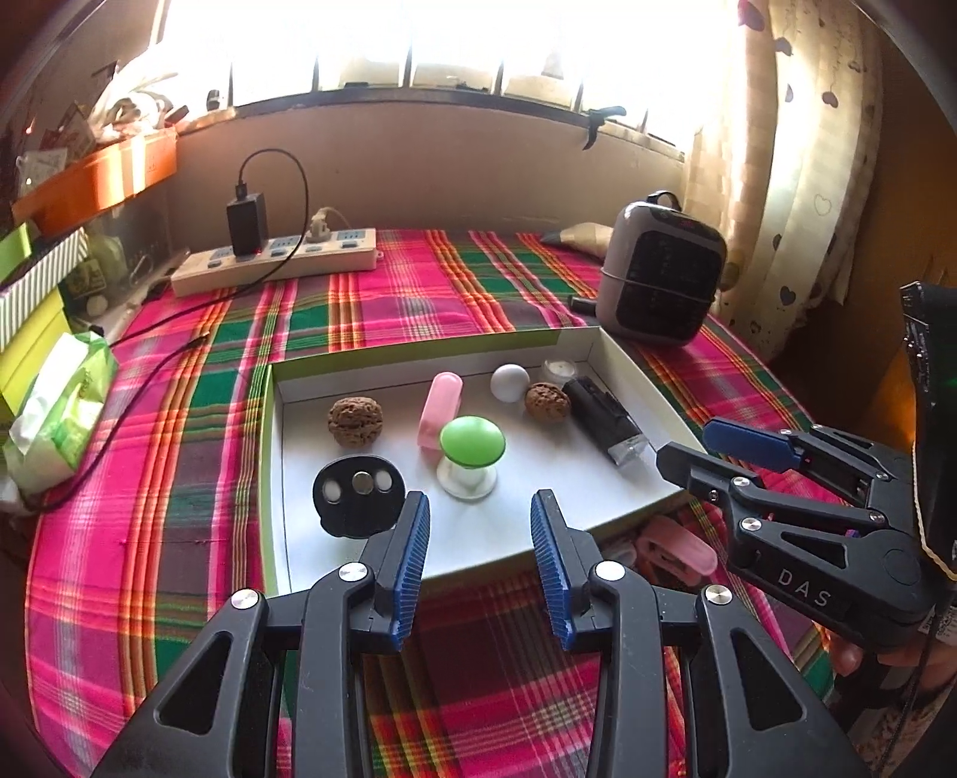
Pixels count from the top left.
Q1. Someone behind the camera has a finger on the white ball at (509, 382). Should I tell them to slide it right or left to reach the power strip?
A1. left

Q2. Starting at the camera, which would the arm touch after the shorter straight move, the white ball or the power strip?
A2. the white ball

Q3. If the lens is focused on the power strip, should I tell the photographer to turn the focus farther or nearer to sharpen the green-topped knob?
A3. nearer

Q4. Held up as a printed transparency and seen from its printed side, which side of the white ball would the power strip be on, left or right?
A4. left

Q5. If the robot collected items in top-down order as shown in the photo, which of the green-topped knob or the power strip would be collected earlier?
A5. the power strip

